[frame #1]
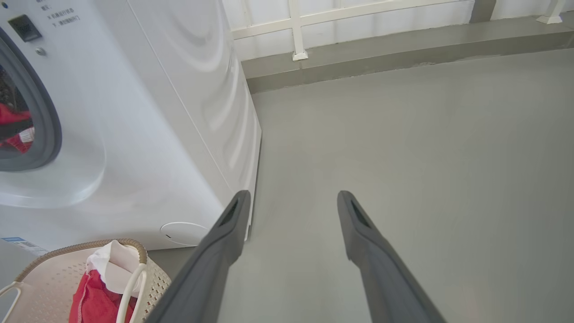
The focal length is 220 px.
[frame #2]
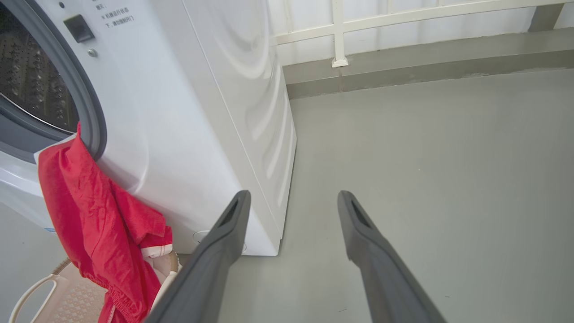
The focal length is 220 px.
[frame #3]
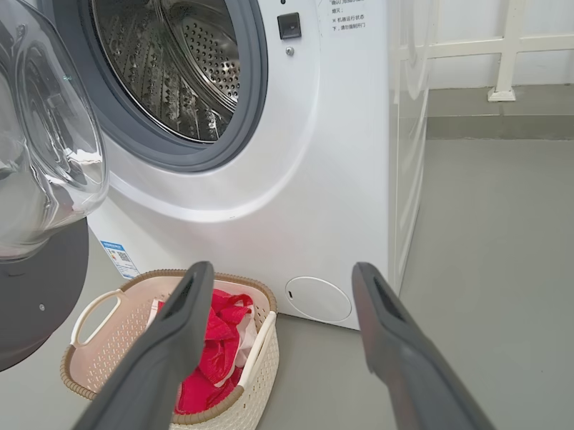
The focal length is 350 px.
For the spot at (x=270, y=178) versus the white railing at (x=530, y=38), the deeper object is the white railing at (x=530, y=38).
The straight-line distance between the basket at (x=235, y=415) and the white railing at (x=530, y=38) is 117.4 cm.
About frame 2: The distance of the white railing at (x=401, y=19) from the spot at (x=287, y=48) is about 50.4 cm.
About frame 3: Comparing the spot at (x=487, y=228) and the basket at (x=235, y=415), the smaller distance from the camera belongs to the basket at (x=235, y=415).
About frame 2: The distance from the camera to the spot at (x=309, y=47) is 103.6 cm.
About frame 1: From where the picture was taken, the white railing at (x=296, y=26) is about 92.9 cm away.
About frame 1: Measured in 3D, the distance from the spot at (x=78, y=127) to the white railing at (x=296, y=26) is 93.1 cm.
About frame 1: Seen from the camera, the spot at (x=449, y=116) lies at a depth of 67.2 cm.
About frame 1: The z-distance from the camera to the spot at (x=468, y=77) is 80.3 cm.
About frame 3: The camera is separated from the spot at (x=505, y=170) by 89.3 cm.
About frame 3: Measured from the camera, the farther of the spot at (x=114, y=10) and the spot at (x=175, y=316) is the spot at (x=114, y=10).
